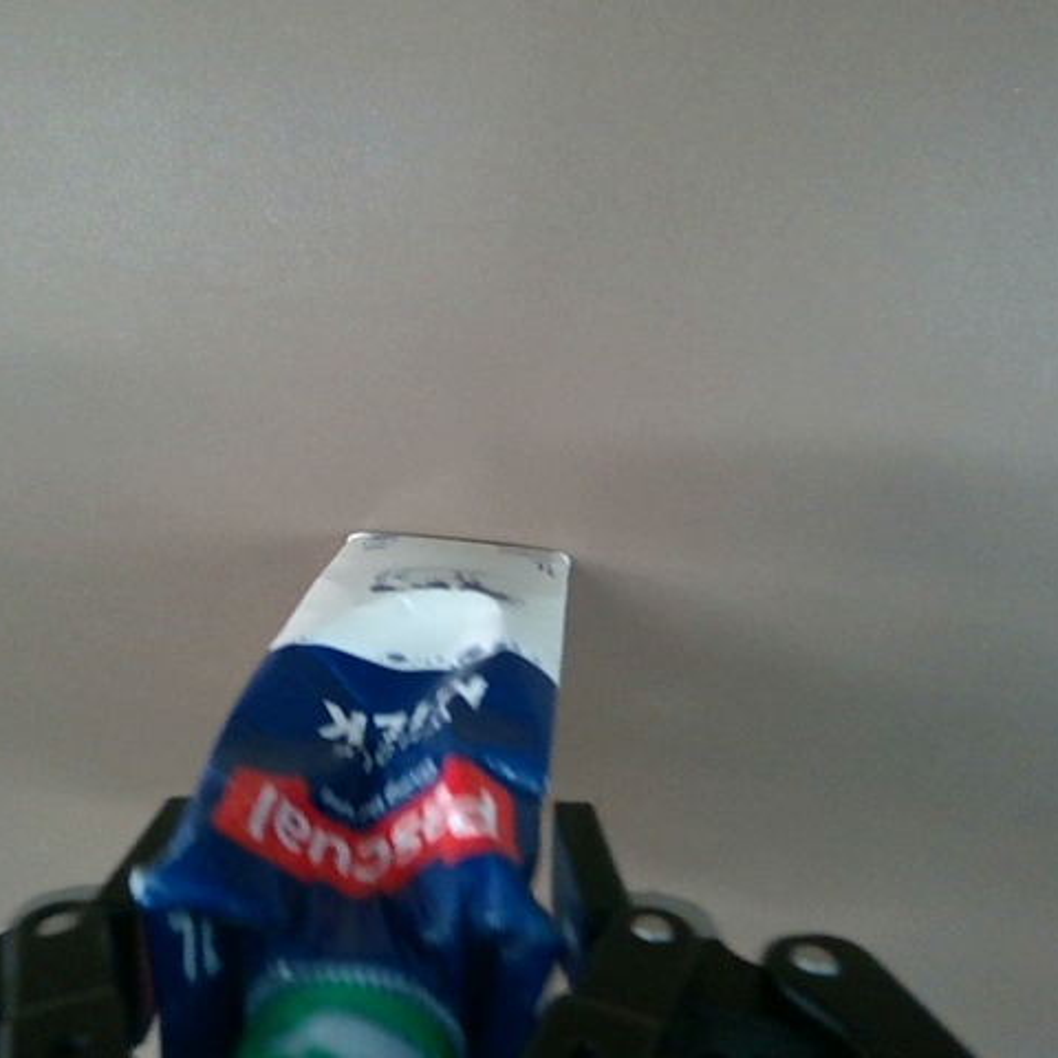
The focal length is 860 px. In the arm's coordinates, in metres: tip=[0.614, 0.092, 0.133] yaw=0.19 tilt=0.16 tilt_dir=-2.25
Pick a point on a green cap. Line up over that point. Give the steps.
Green cap: at (327, 1015)
Where the gripper would land: (456, 617)
Gap right in the image ≈ 0.004 m
Gap up in the image ≈ 0.014 m, after correcting for the viewing angle (in raw pixels, the point is below the landing spot)
Image right, in the arm's axes = (cos(yaw), sin(yaw)) = (cos(0.19), sin(0.19)) = (0.982, 0.189)
Image up, in the arm's axes = (-sin(yaw), cos(yaw)) = (-0.189, 0.982)
Move = gap right × image right + gap up × image up = 0.004 × (0.982, 0.189) + 0.014 × (-0.189, 0.982) = (0.001, 0.015) m
Goal = tip + move = (0.614, 0.092) + (0.001, 0.015) = (0.615, 0.107) m
Length of the move = √(0.001² + 0.015²) = 0.015 m
Lined up to begin with (within 0.02 m)? 0.015 < 0.02, so yes
